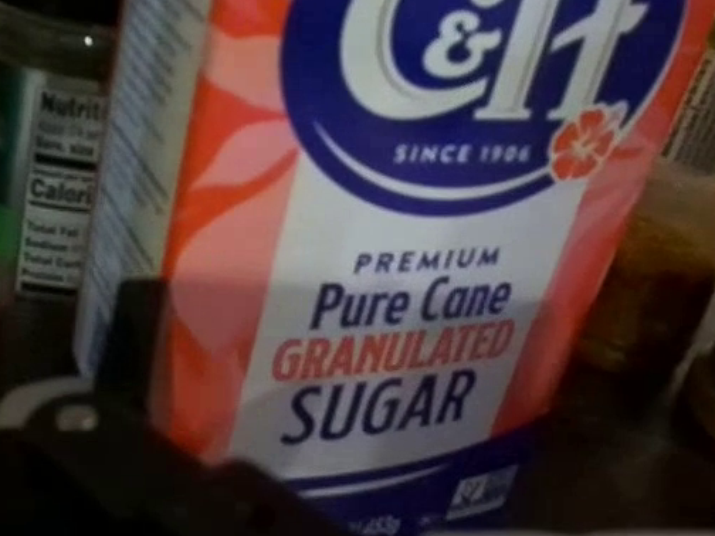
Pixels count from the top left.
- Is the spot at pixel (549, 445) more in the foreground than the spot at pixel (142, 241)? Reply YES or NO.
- NO
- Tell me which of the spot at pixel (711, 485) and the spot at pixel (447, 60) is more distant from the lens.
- the spot at pixel (711, 485)
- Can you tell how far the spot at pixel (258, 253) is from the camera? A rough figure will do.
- 16cm
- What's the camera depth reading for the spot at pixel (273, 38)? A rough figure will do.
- 14cm
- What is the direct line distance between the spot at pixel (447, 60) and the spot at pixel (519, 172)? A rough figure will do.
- 3cm
